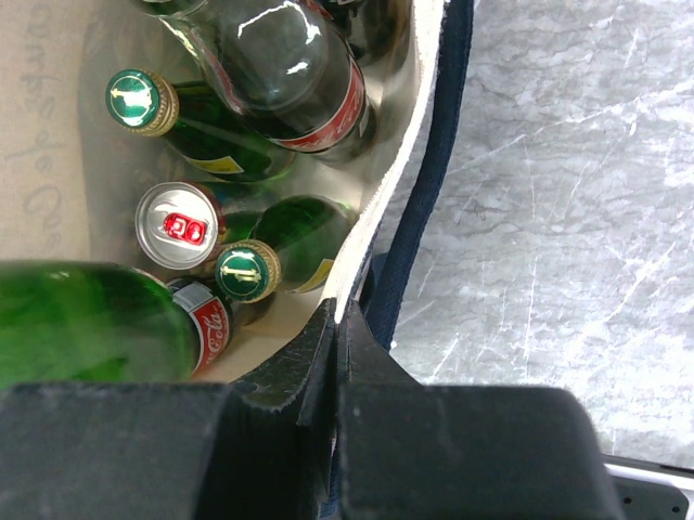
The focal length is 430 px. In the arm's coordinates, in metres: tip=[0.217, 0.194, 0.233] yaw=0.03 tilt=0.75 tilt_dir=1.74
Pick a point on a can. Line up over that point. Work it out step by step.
Can: pixel (187, 221)
Where the gripper would land: (385, 244)
Error right in the picture ~ -0.105 m
Error up in the picture ~ 0.026 m
Picture right, in the arm's axes = (cos(yaw), sin(yaw)) = (cos(0.03), sin(0.03)) = (1.000, 0.030)
Picture up, in the arm's axes = (-sin(yaw), cos(yaw)) = (-0.030, 1.000)
Move = error right * picture right + error up * picture up = -0.105 * (1.000, 0.030) + 0.026 * (-0.030, 1.000) = (-0.106, 0.023) m
Goal = tip + move = (0.217, 0.194) + (-0.106, 0.023) = (0.111, 0.217) m
Length of the move = sqrt((-0.106)**2 + 0.023**2) = 0.108 m
Lined up before the move (within 0.02 m)? 0.108 >= 0.02, so no
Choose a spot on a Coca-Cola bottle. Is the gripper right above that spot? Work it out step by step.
Coca-Cola bottle: pixel (280, 65)
Where the gripper would land: (385, 244)
Error right in the picture ~ -0.024 m
Error up in the picture ~ 0.088 m
Picture right, in the arm's axes = (cos(yaw), sin(yaw)) = (cos(0.03), sin(0.03)) = (1.000, 0.030)
Picture up, in the arm's axes = (-sin(yaw), cos(yaw)) = (-0.030, 1.000)
Move = error right * picture right + error up * picture up = -0.024 * (1.000, 0.030) + 0.088 * (-0.030, 1.000) = (-0.027, 0.087) m
Goal = tip + move = (0.217, 0.194) + (-0.027, 0.087) = (0.190, 0.281) m
Length of the move = sqrt((-0.027)**2 + 0.087**2) = 0.091 m
Lined up (within 0.02 m)? 0.091 >= 0.02, so no
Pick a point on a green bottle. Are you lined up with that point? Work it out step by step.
Green bottle: pixel (187, 114)
Where the gripper would land: (385, 244)
Error right in the picture ~ -0.092 m
Error up in the picture ~ 0.082 m
Picture right, in the arm's axes = (cos(yaw), sin(yaw)) = (cos(0.03), sin(0.03)) = (1.000, 0.030)
Picture up, in the arm's axes = (-sin(yaw), cos(yaw)) = (-0.030, 1.000)
Move = error right * picture right + error up * picture up = -0.092 * (1.000, 0.030) + 0.082 * (-0.030, 1.000) = (-0.094, 0.079) m
Goal = tip + move = (0.217, 0.194) + (-0.094, 0.079) = (0.123, 0.273) m
Length of the move = sqrt((-0.094)**2 + 0.079**2) = 0.123 m
Lined up (within 0.02 m)? 0.123 >= 0.02, so no
